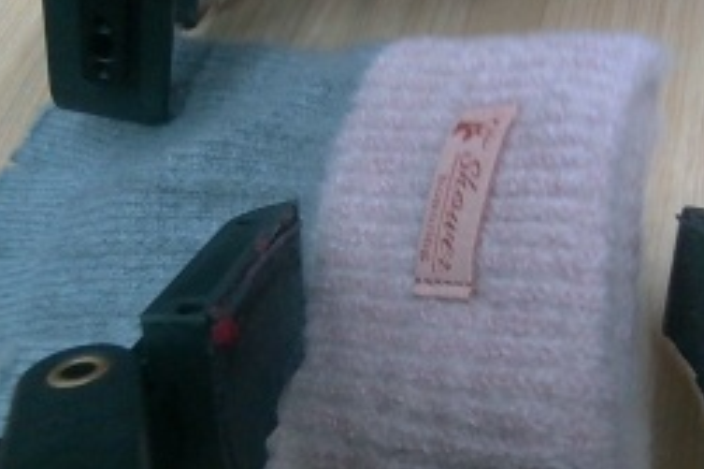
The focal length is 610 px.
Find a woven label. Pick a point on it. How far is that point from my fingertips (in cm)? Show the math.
Where the fingertips would meet: pixel (487, 262), depth ≈ 11.2 cm
Woven label: pixel (458, 195), depth ≈ 10.5 cm
Ahead = object depth - fingertip depth = 10.5 - 11.2 = -0.7 cm
Right of the fingertips ≈ -0.6 cm
Down from the fingertips ≈ -1.2 cm
Straight-line distance = sqrt(ahead^2 + right^2 + down^2) = sqrt((-0.7)^2 + (-0.6)^2 + (-1.2)^2) = 1.5 cm
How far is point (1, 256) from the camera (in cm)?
14.7
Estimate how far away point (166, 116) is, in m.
0.155
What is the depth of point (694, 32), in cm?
13.5
